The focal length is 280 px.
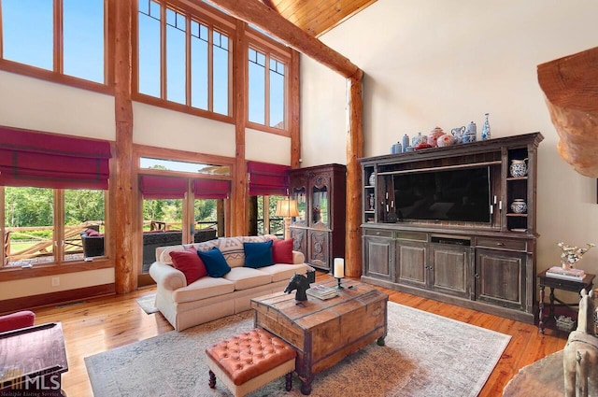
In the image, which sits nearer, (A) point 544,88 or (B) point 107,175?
(A) point 544,88

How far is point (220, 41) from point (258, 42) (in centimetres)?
91

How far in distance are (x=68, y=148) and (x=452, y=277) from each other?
5642 mm

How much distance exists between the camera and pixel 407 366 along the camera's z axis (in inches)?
94.6

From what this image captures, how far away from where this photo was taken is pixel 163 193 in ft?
15.8

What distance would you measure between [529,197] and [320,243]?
3.42m

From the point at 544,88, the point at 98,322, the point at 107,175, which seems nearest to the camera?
the point at 544,88

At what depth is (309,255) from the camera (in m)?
5.84

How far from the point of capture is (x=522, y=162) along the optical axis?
3.33 meters

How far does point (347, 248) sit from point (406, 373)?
3131mm

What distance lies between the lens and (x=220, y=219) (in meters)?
5.71

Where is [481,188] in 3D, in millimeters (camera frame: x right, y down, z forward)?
(2513, -141, 3803)

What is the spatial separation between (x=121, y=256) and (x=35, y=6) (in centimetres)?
373

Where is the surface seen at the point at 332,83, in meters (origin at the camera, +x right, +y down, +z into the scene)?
(0.74, -2.56, 6.16)

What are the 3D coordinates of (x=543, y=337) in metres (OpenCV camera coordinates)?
(2.55, 1.45, 2.88)

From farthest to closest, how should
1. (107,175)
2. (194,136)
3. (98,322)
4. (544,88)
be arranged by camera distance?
1. (194,136)
2. (107,175)
3. (98,322)
4. (544,88)

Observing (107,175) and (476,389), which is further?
(107,175)

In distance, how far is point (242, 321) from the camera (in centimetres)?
326

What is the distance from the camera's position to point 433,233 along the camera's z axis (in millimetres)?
3980

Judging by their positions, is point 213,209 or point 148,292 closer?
point 148,292

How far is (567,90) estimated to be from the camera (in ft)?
1.73

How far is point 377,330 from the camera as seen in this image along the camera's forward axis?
8.84 feet

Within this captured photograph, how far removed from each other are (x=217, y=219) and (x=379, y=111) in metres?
3.86
